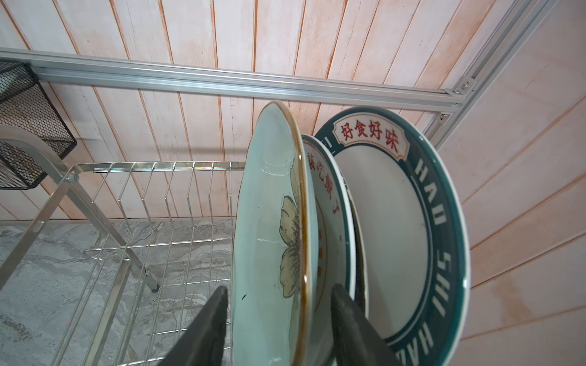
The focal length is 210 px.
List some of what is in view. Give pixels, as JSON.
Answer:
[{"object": "teal flower plate", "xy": [266, 237]}]

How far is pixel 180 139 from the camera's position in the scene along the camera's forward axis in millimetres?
451

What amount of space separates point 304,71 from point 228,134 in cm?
19.9

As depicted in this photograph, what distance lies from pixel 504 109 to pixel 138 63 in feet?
2.089

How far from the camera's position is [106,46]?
327mm

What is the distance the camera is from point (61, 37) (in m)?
0.314

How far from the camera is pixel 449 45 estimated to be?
371mm

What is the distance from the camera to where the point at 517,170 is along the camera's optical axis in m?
0.353

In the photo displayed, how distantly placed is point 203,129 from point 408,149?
0.413m

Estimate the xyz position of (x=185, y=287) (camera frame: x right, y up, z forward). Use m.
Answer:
(-0.208, -0.226, 0.459)

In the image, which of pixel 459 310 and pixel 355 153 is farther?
pixel 355 153

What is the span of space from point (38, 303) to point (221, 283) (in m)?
0.357

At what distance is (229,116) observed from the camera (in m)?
0.428

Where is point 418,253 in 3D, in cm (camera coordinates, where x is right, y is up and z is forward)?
(7.5, -3.7, 10.9)

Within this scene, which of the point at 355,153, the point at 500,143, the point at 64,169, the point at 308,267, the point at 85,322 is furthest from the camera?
the point at 85,322

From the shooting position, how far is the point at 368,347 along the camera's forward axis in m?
0.060

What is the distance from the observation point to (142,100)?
0.388 meters

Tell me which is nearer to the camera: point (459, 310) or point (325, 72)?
point (459, 310)
